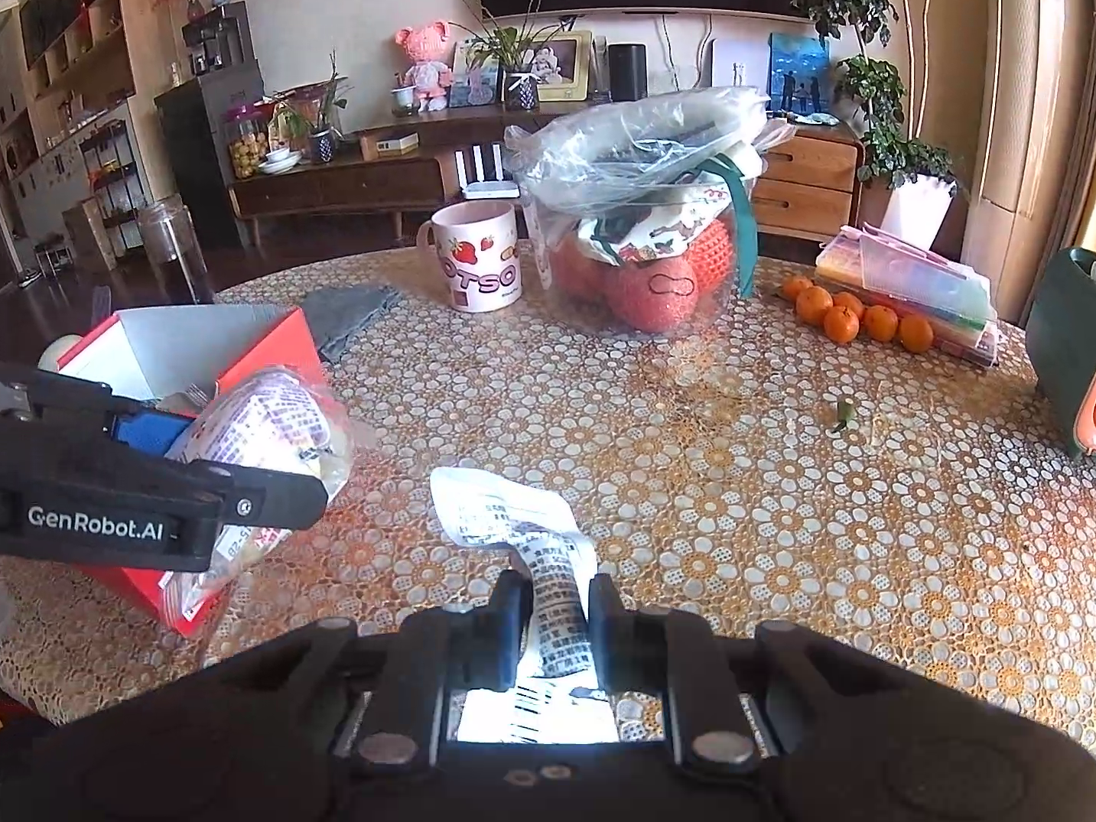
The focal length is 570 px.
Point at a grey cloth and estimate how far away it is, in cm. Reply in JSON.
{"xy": [338, 313], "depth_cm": 55.8}
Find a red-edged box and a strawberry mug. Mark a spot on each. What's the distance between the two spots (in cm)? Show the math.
Red-edged box: pixel (147, 351), depth ≈ 45.0 cm
Strawberry mug: pixel (474, 241), depth ≈ 49.8 cm
Offset in the image plane ≈ 34.2 cm
Depth offset = 49.8 - 45.0 = 4.8 cm
Straight-line distance = √(offset in the image plane² + depth offset²) = √(34.2² + 4.8²) = 34.5 cm
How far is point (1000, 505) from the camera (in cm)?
31.4
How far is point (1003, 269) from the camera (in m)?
1.230
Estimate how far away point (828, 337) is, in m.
0.479
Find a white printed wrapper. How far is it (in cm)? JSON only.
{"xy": [508, 527], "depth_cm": 14.3}
